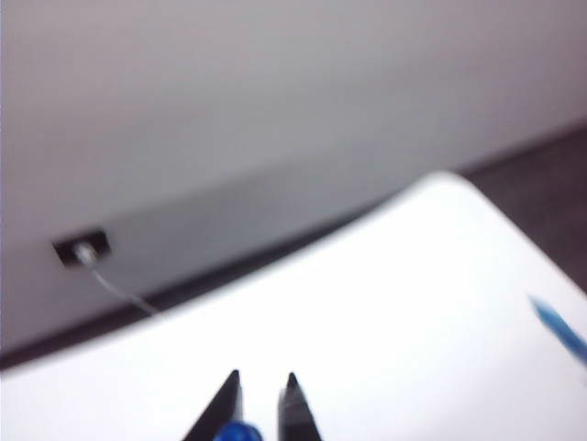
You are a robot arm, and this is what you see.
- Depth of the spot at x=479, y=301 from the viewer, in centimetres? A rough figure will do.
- about 50 cm
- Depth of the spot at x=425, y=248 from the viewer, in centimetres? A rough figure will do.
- about 53 cm
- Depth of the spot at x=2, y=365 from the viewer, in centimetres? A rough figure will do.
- about 89 cm
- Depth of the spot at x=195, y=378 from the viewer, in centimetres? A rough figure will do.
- about 39 cm
